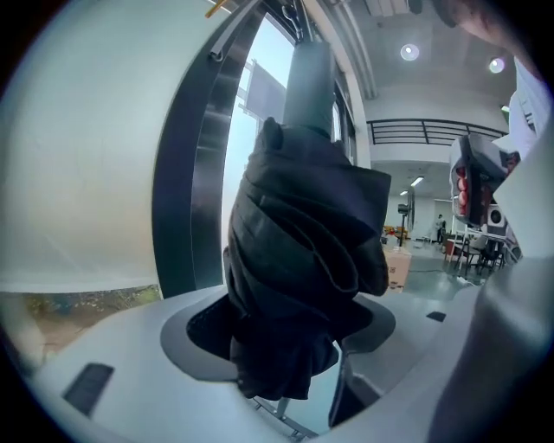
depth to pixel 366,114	263.5 cm.
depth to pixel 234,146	35.9 cm.
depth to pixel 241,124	36.2 cm.
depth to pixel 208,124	27.0 cm.
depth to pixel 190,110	19.0 cm.
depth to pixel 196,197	27.1 cm.
